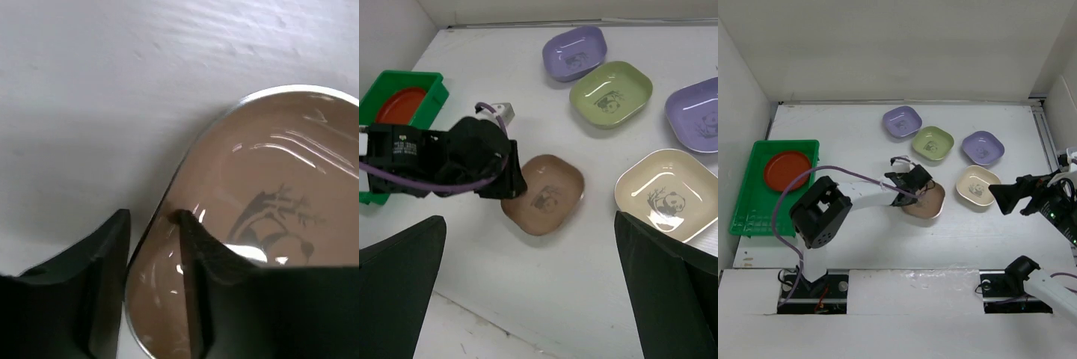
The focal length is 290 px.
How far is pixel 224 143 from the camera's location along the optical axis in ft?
0.47

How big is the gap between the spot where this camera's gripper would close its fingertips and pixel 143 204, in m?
0.007

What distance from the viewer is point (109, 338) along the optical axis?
0.278ft

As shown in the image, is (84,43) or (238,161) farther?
(238,161)

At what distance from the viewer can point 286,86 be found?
0.14 m

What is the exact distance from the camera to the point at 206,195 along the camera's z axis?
0.15 metres

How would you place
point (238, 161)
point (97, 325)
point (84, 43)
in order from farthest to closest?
1. point (238, 161)
2. point (84, 43)
3. point (97, 325)

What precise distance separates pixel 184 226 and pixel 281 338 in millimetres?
91

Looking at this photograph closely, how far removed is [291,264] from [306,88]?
92mm

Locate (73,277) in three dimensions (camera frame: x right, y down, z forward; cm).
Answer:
(-2.4, 2.2, 6.3)

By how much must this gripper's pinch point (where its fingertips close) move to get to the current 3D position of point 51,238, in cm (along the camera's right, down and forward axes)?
(-5.3, 1.3, 0.0)

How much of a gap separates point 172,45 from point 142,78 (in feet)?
0.06

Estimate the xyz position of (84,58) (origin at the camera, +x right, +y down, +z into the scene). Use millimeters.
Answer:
(-42, -53, 127)

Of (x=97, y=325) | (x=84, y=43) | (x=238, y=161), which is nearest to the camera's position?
(x=97, y=325)

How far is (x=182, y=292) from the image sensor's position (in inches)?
6.39

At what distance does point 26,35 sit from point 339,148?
0.509 feet

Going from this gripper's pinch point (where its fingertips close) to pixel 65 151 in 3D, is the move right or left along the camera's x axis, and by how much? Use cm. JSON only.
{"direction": "left", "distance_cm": 4.1}

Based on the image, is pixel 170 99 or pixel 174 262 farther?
pixel 174 262

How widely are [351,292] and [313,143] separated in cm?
12.8

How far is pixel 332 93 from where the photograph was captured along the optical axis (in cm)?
14.2

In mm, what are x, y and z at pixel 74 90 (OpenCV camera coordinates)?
(-48, -40, 130)

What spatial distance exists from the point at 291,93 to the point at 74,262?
11.8 centimetres

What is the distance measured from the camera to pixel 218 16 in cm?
12.9

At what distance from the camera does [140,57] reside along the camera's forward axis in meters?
0.13

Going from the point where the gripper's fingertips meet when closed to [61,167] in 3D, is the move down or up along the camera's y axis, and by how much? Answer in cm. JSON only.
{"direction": "up", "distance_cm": 2.4}

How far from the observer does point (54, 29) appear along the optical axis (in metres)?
0.12

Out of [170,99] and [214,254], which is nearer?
[214,254]
